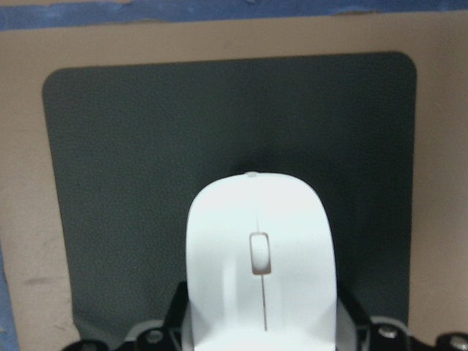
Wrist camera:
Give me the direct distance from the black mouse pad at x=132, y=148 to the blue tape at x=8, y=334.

I'd say 11.3 cm.

